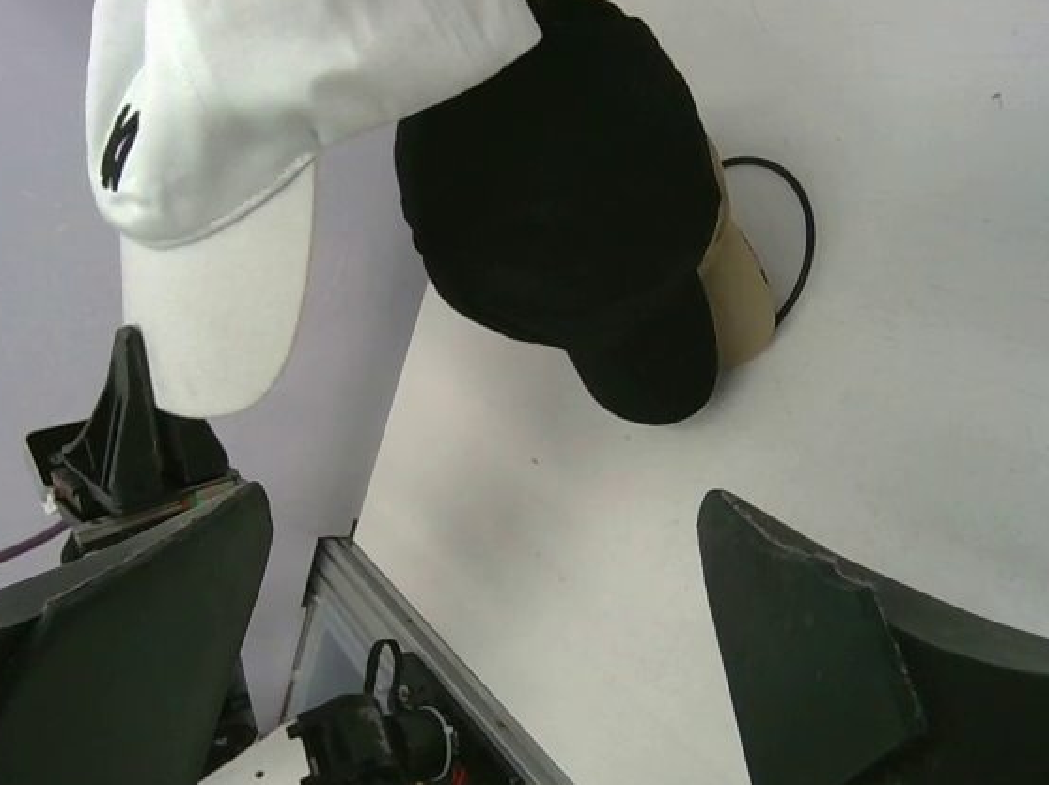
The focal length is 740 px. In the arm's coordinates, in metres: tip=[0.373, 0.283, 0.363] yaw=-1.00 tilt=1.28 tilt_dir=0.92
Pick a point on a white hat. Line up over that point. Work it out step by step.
White hat: pixel (232, 68)
Where the gripper would land: (1021, 561)
Gap right in the image: about -0.109 m
Gap up in the image: about 0.157 m
Image right, in the arm's axes = (cos(yaw), sin(yaw)) = (cos(-1.00), sin(-1.00)) = (0.540, -0.841)
Image up, in the arm's axes = (-sin(yaw), cos(yaw)) = (0.841, 0.540)
Move = gap right * image right + gap up * image up = -0.109 * (0.540, -0.841) + 0.157 * (0.841, 0.540) = (0.073, 0.176) m
New position = tip + move = (0.373, 0.283) + (0.073, 0.176) = (0.446, 0.459) m
Length of the move = sqrt(0.073^2 + 0.176^2) = 0.191 m
Lined up to begin with (within 0.02 m)? 0.191 >= 0.02, so no
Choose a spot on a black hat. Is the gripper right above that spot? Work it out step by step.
Black hat: pixel (564, 203)
Where the gripper would land: (1021, 561)
Gap right in the image: about -0.109 m
Gap up in the image: about 0.165 m
Image right, in the arm's axes = (cos(yaw), sin(yaw)) = (cos(-1.00), sin(-1.00)) = (0.540, -0.841)
Image up, in the arm's axes = (-sin(yaw), cos(yaw)) = (0.841, 0.540)
Move = gap right * image right + gap up * image up = -0.109 * (0.540, -0.841) + 0.165 * (0.841, 0.540) = (0.080, 0.181) m
New position = tip + move = (0.373, 0.283) + (0.080, 0.181) = (0.453, 0.464) m
Length of the move = sqrt(0.080^2 + 0.181^2) = 0.198 m
Lined up (within 0.02 m)? 0.198 >= 0.02, so no
